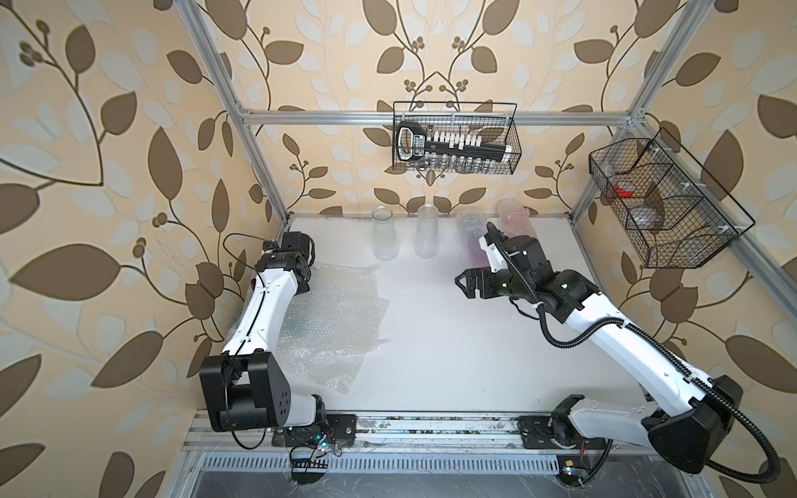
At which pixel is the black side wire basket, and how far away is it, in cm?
(656, 191), 81.6 cm
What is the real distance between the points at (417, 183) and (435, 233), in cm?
23.7
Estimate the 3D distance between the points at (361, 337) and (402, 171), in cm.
59.6
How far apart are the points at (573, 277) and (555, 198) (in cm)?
77.0
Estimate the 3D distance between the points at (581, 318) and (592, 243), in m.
0.840
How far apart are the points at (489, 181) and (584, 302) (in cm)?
72.7
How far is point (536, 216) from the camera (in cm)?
126.1
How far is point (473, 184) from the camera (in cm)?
114.9
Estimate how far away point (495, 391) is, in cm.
82.2
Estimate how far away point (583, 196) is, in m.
1.174
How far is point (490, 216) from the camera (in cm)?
124.1
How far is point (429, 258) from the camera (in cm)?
109.7
